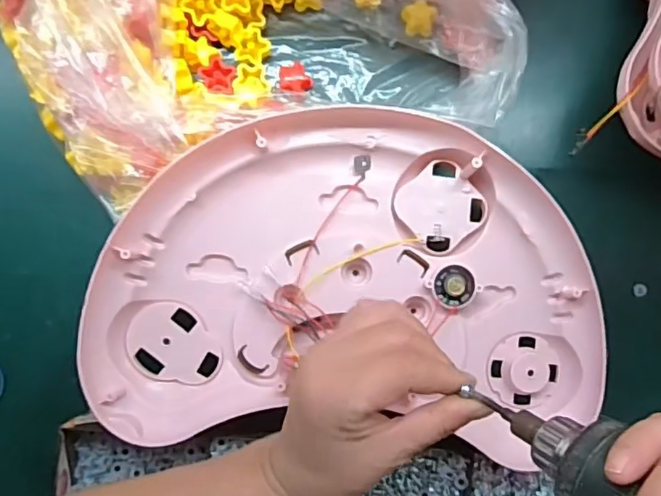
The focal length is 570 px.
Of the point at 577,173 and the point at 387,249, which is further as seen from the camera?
the point at 577,173

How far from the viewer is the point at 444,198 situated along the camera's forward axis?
1.332ft

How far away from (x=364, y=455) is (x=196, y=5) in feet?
1.084

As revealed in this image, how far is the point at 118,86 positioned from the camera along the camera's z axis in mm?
383

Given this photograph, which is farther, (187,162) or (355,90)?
(355,90)

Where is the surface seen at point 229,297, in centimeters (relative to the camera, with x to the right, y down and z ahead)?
(-6.9, 3.6, 39.8)

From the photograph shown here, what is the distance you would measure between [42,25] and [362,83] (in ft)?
0.699

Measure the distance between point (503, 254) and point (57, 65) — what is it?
1.032 ft

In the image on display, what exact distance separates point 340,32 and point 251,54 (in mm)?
72

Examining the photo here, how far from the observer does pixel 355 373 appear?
266mm

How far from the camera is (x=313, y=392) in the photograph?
0.272m

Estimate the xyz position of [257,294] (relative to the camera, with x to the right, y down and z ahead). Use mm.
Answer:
(-49, 32, 387)

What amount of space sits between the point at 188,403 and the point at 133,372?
0.042m

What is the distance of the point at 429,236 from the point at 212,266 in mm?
153

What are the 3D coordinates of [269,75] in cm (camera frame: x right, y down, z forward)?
(-4.5, -12.8, 45.1)

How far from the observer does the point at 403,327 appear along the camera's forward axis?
11.41 inches

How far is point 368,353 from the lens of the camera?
272 mm

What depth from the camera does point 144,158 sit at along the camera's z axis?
404 millimetres

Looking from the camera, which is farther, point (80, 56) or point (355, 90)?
point (355, 90)

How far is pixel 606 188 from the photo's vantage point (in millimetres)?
490

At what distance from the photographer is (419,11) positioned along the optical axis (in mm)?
446
